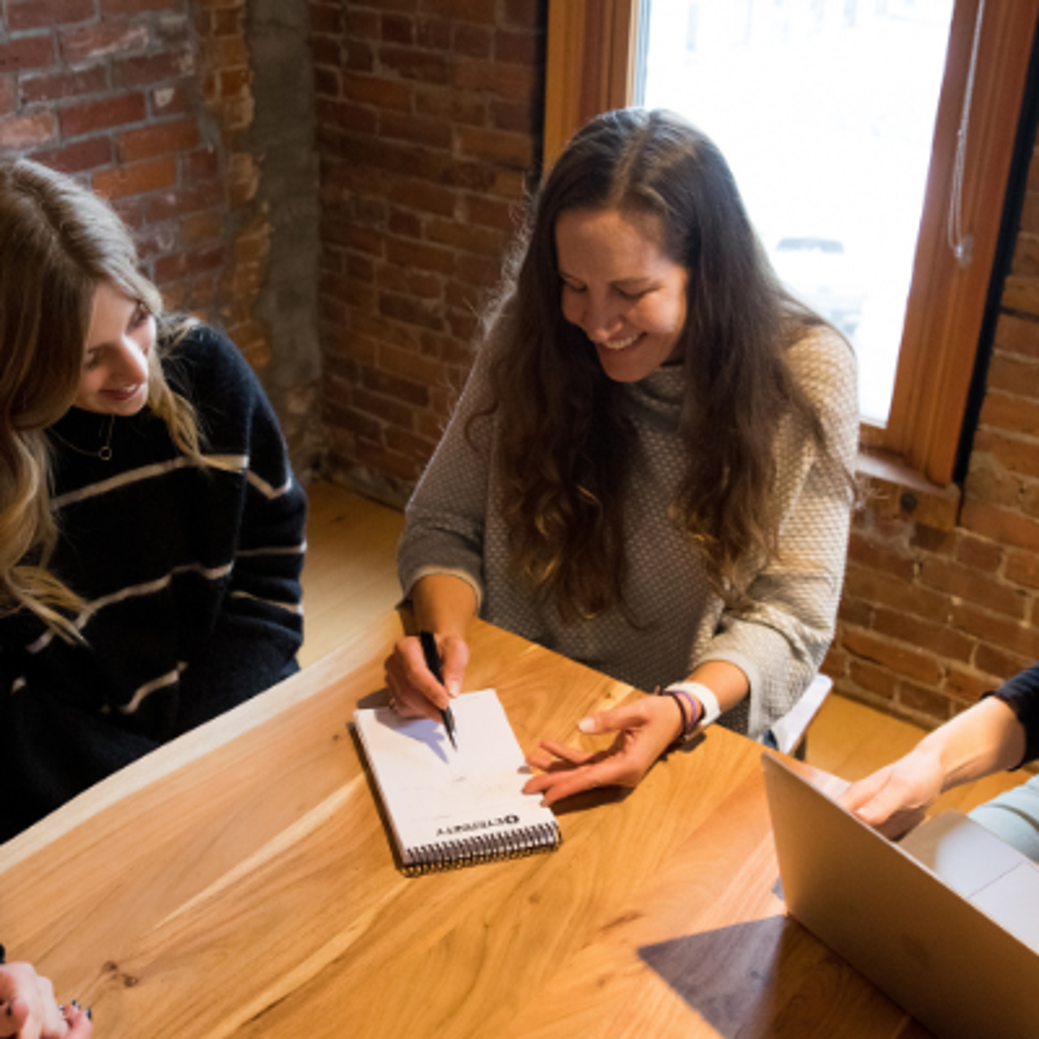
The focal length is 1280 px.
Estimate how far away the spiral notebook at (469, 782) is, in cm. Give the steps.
Endpoints: (460, 695), (514, 857)
True span ≈ 17.7 cm
Span in the image = √((514 − 460)² + (857 − 695)²) = 171 px
Depth = focal length × true span / span in the image = 1280 × 17.7 / 171 = 132.5 cm
